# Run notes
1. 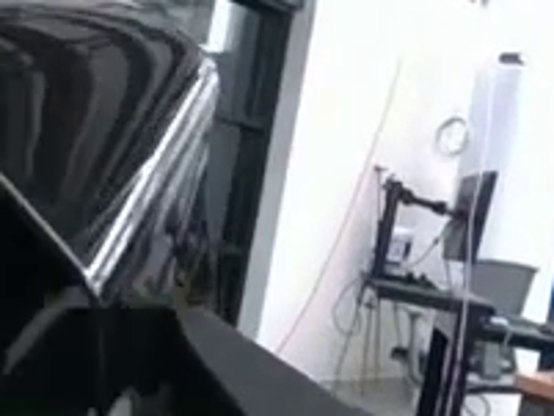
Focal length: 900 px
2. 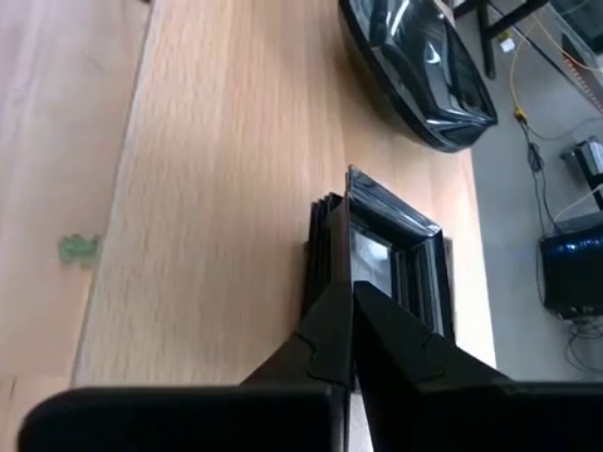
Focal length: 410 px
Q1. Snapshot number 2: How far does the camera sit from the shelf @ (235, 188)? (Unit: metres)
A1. 0.14

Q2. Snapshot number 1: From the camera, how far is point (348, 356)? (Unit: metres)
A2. 5.19

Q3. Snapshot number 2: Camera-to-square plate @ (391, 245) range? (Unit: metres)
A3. 0.14

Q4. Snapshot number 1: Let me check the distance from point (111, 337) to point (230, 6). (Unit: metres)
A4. 5.40

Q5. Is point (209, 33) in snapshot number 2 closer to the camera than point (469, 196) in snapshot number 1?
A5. yep

